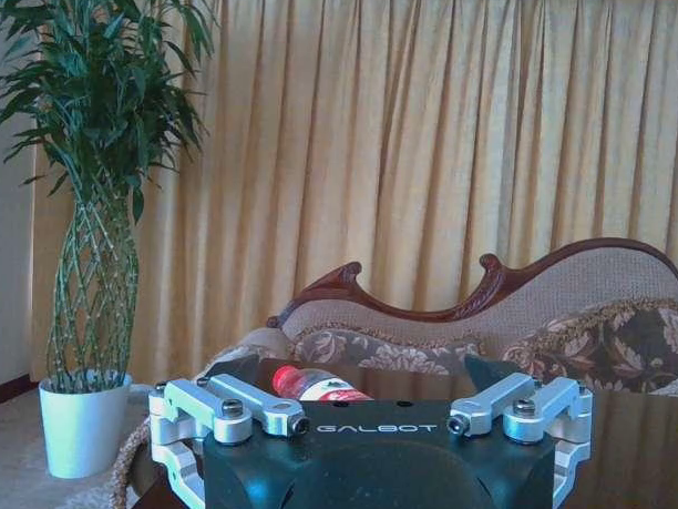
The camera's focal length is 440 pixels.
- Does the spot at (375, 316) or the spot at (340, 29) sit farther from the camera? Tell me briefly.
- The farther one is the spot at (340, 29).
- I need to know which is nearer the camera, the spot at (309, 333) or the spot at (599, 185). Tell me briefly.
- The spot at (309, 333).
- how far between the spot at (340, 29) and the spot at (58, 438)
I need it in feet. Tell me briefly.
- Estimated: 7.5 feet.
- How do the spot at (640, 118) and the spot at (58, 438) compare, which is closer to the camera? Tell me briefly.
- The spot at (58, 438) is closer to the camera.
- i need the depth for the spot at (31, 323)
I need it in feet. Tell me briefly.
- I'd estimate 7.9 feet.
